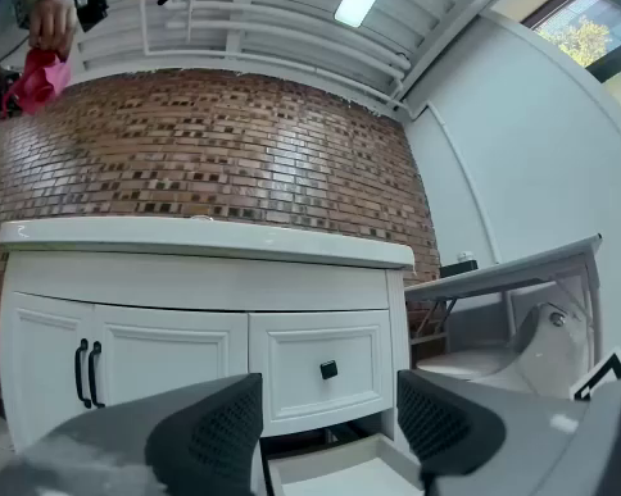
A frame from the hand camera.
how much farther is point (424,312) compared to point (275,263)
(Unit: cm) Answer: about 62.6 cm
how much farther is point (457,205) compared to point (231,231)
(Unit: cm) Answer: about 78.5 cm
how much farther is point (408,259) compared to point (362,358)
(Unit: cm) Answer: about 6.5 cm
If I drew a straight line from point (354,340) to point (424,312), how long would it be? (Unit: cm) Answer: about 86.7 cm
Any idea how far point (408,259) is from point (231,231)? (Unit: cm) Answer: about 36.8 cm
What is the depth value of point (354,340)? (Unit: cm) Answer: about 34.9 cm
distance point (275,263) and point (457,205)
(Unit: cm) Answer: about 131.6 cm
